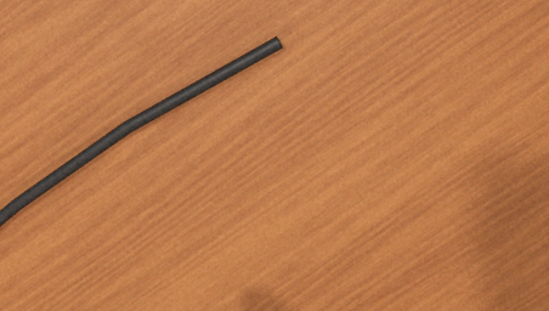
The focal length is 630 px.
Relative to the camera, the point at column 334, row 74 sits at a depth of 166 millimeters.
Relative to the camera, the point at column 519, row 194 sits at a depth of 170 millimeters.
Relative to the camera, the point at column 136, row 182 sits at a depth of 178 millimeters.
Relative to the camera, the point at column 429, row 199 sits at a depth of 173 millimeters.
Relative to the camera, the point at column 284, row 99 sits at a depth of 169 millimeters.
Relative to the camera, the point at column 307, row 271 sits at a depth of 181 millimeters.
